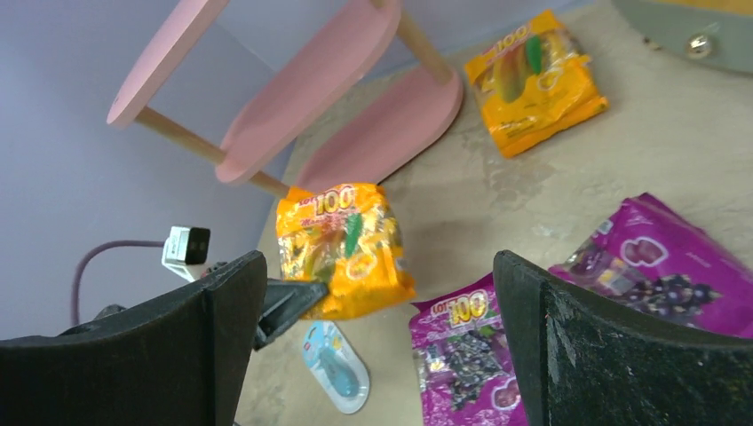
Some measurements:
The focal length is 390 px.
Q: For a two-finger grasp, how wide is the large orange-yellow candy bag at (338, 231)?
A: 14.1 centimetres
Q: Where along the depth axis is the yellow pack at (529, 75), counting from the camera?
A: 46.9 centimetres
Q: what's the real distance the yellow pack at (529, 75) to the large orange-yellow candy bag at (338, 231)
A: 29.9 centimetres
